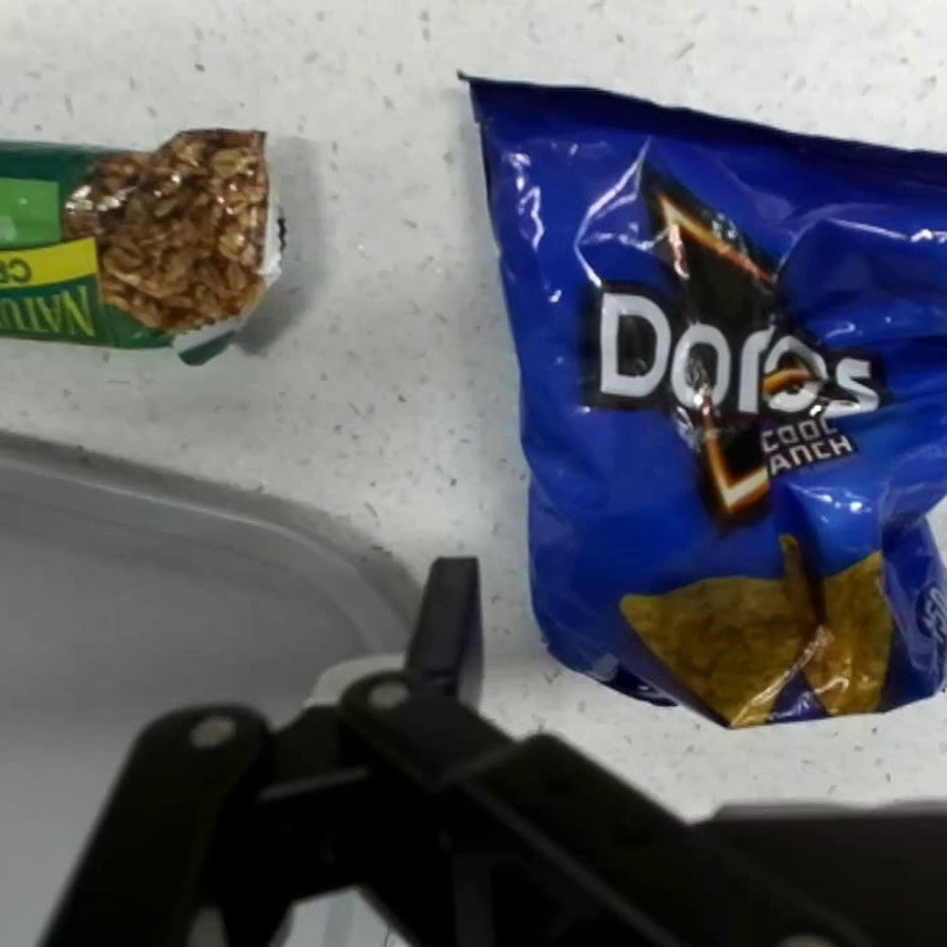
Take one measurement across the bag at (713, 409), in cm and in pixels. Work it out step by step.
Actual size ≈ 12.1 cm
Edges: (661, 700), (765, 127)
Apparent size = √((765 - 661)² + (700 - 127)²) = 582 px
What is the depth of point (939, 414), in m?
0.20
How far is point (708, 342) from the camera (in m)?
0.19
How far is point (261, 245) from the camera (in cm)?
21.7
